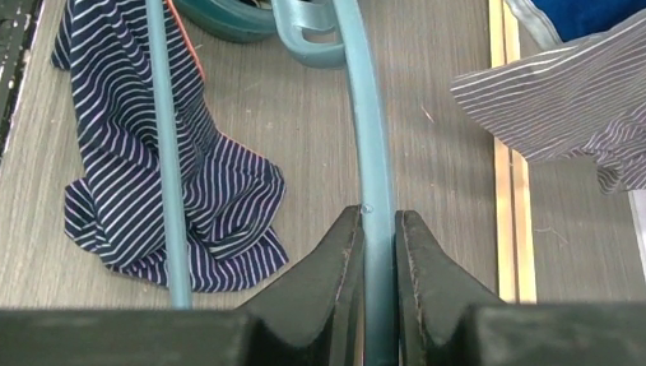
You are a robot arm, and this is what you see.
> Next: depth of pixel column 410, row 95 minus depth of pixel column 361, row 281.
Seen from the camera, pixel column 410, row 95 lies further off than pixel column 361, row 281 by about 19.5 inches.
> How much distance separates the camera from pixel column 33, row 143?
Judging by eye, pixel column 33, row 143 is 17.0 inches from the camera.
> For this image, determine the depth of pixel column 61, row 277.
From the viewpoint of this photo, pixel column 61, row 277 is 16.3 inches away.
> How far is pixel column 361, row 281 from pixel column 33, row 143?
The Euclidean distance from pixel column 361, row 281 to pixel column 33, row 143 measures 15.6 inches.
